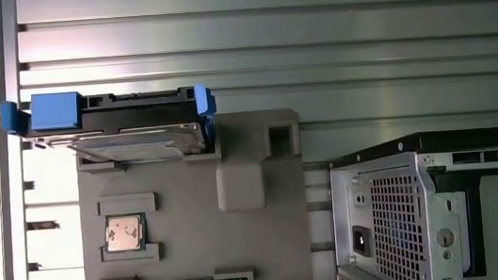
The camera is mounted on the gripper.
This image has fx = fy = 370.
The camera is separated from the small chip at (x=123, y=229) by 13.7 inches.
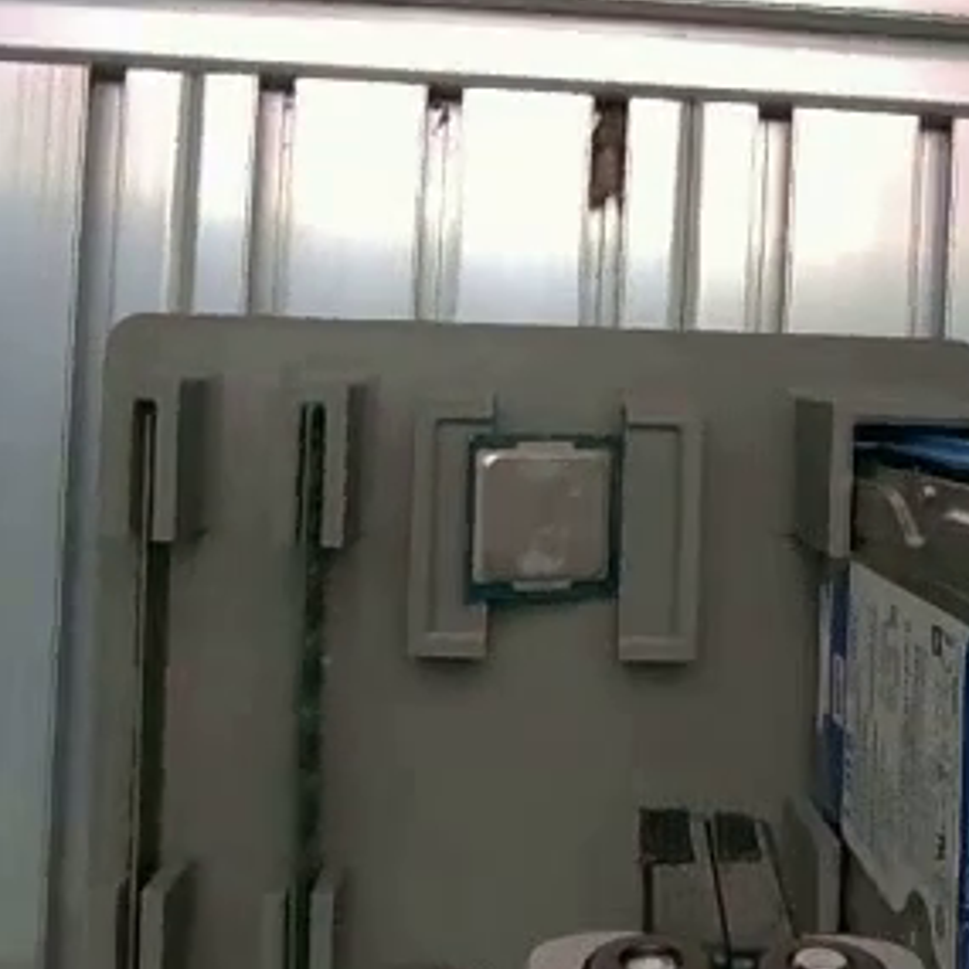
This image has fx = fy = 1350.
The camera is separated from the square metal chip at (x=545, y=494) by 12.1 inches.
